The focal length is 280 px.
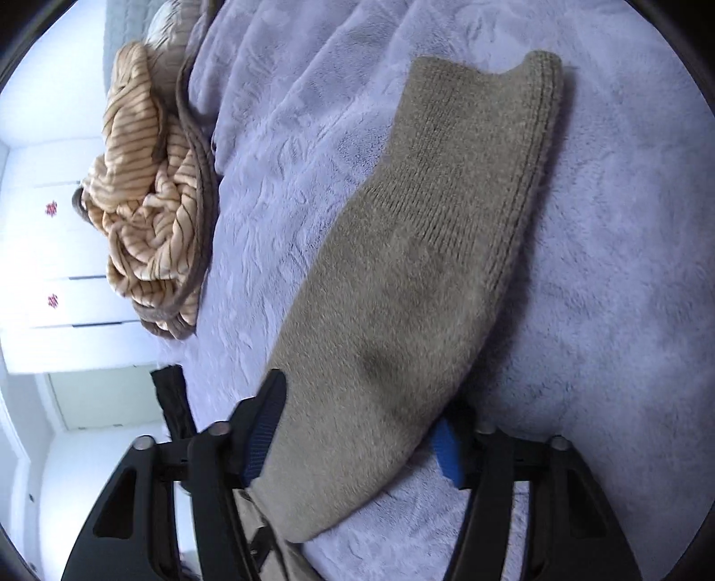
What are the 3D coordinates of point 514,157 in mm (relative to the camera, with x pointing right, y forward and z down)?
(52, 67, -46)

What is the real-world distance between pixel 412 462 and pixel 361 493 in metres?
0.042

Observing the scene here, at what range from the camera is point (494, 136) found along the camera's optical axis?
0.071m

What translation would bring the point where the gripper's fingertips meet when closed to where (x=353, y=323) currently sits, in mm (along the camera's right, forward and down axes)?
(0, -6, -28)

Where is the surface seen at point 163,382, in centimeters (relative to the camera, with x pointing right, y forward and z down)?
(-64.0, 75.2, 27.0)

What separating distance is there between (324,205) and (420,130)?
7.0cm

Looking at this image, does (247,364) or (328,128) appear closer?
(328,128)

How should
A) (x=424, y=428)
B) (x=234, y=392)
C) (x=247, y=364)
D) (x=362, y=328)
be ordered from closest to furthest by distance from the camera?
(x=424, y=428) < (x=362, y=328) < (x=247, y=364) < (x=234, y=392)

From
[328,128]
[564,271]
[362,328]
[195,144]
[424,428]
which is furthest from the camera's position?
[195,144]

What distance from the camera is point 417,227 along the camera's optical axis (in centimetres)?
9.8

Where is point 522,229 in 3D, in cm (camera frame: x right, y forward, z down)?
(5.3, 7.1, -2.3)

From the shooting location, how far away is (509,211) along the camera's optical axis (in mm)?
71

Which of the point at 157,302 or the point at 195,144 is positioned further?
the point at 157,302

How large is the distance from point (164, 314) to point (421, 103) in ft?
1.589

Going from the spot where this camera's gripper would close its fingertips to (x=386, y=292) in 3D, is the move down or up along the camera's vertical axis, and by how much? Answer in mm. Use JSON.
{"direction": "up", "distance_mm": 41}

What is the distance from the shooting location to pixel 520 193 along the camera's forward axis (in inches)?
2.69

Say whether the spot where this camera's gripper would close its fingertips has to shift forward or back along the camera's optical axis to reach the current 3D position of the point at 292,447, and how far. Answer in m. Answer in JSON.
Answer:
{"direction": "forward", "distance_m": 0.047}

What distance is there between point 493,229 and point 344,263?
70 mm

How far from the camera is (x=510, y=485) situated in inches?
1.88

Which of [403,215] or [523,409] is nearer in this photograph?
[523,409]

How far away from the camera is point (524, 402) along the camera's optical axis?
0.250 ft

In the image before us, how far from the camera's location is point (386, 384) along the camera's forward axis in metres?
0.111

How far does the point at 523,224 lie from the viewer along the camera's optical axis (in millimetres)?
70

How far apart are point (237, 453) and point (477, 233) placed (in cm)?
10.1

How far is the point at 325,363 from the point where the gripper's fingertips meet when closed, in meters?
0.019

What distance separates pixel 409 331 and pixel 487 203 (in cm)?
5.5

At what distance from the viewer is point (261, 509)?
0.845 feet
